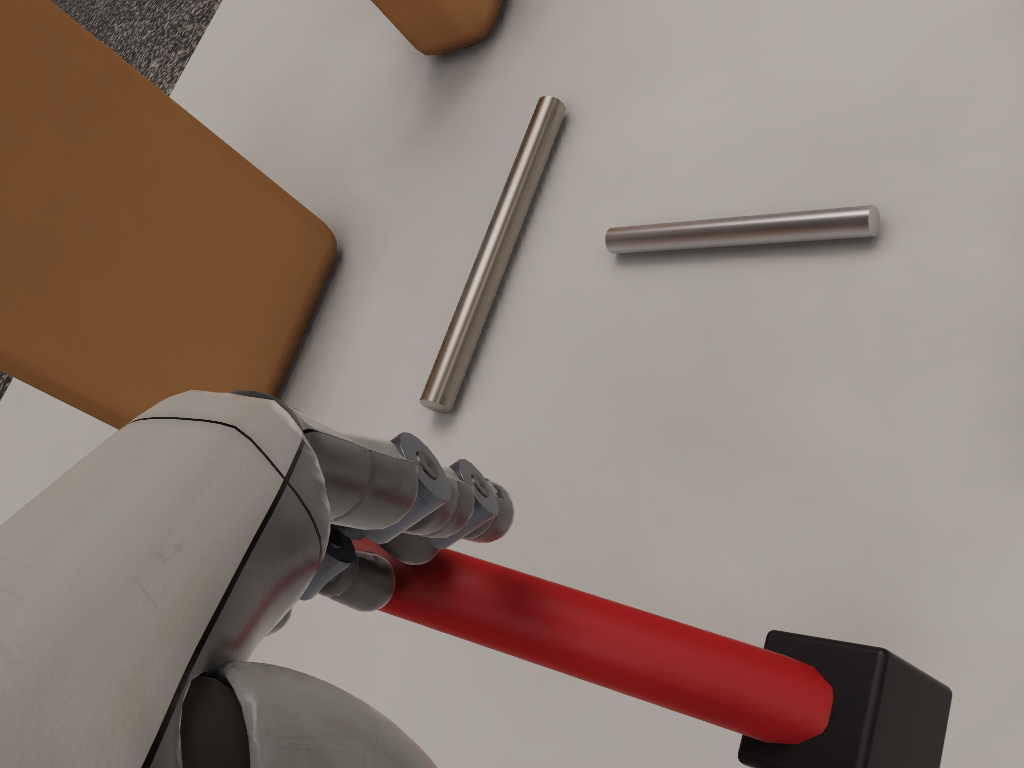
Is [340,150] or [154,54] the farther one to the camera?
[154,54]

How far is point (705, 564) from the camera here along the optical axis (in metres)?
0.345

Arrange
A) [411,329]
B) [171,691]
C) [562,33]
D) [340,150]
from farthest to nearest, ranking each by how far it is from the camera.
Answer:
1. [340,150]
2. [562,33]
3. [411,329]
4. [171,691]

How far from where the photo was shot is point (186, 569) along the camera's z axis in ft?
0.329

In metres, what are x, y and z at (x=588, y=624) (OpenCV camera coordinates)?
(0.018, 0.056, 0.225)

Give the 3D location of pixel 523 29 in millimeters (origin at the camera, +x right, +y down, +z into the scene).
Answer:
(7, -215, 584)

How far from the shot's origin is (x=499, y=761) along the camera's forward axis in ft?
1.169

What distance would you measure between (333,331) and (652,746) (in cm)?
31.2

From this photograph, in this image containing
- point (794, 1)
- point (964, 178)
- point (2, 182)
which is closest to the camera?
point (964, 178)

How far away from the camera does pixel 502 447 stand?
431 mm

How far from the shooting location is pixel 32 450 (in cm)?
70.8

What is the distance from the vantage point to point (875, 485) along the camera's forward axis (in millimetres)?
322

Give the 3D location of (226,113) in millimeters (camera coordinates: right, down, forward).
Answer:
(-234, -222, 791)

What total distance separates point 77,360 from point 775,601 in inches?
13.12

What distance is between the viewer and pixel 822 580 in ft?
1.041

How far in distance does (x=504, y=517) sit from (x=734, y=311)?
0.205 metres

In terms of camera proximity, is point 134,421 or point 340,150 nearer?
point 134,421

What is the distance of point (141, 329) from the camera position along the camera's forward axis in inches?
18.85

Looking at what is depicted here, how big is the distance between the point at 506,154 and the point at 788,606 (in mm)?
309

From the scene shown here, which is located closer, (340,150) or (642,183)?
(642,183)

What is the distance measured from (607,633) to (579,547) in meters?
0.157

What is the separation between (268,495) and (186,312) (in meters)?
0.405

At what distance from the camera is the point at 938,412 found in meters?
0.321
